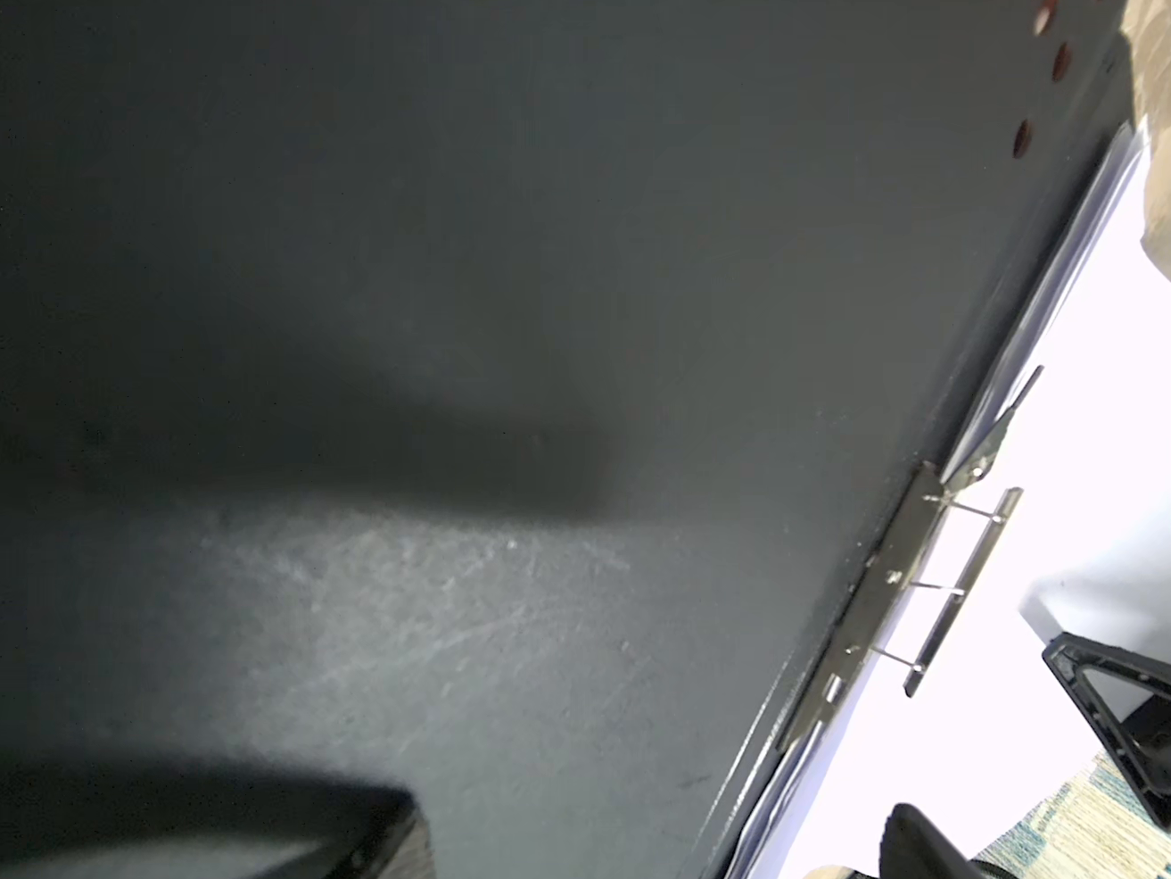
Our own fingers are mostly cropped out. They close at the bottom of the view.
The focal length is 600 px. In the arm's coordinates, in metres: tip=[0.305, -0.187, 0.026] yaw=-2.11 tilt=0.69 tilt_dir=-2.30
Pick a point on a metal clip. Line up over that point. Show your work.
Metal clip: at (887, 575)
Going straight down, the gripper lands at: (581, 751)
Gap right in the image ≈ 0.102 m
Gap up in the image ≈ -0.017 m (measured in the arm's xy plane; from this camera angle, the point appears above the landing spot)
Image right, in the arm's axes = (cos(yaw), sin(yaw)) = (cos(-2.11), sin(-2.11)) = (-0.513, -0.858)
Image up, in the arm's axes = (-sin(yaw), cos(yaw)) = (0.858, -0.513)
Move = gap right * image right + gap up * image up = 0.102 * (-0.513, -0.858) + (-0.017) * (0.858, -0.513) = (-0.067, -0.079) m
Goal = tip + move = (0.305, -0.187) + (-0.067, -0.079) = (0.238, -0.266) m
Length of the move = sqrt((-0.067)^2 + (-0.079)^2) = 0.104 m
Already lined up (within 0.02 m)? 0.104 >= 0.02, so no
